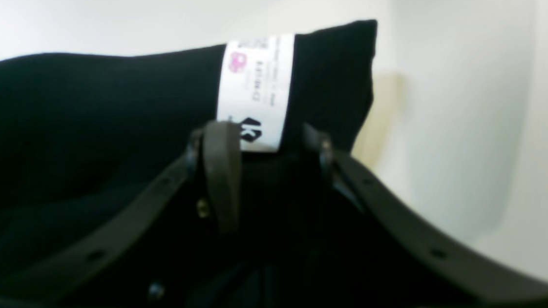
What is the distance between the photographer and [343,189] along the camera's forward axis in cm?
8.4

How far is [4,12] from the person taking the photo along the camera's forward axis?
144mm

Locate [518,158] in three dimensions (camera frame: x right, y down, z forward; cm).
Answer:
(15.3, 0.3, 16.8)

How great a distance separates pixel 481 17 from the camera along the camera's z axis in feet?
0.58

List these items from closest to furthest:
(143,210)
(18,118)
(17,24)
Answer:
1. (143,210)
2. (18,118)
3. (17,24)

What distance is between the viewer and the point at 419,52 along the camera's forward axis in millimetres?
168

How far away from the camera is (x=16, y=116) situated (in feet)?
0.39

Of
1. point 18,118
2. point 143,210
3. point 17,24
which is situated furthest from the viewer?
point 17,24

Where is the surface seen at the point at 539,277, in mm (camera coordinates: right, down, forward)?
(162, 76, 162)

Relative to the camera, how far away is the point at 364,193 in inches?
3.06

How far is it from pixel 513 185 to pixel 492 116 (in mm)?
44

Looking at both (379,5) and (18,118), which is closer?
(18,118)

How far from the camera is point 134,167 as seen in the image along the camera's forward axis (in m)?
0.12

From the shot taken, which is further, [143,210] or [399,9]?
[399,9]

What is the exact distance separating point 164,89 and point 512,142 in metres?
0.21

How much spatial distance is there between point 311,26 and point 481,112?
0.12 meters

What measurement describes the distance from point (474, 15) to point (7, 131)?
0.27m

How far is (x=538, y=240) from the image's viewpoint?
16.4cm

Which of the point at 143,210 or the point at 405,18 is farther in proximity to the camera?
the point at 405,18

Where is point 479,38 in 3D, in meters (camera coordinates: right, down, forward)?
(0.131, -0.074, 0.174)

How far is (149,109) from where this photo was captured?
0.12m

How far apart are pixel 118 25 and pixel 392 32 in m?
0.16

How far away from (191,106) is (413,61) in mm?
136
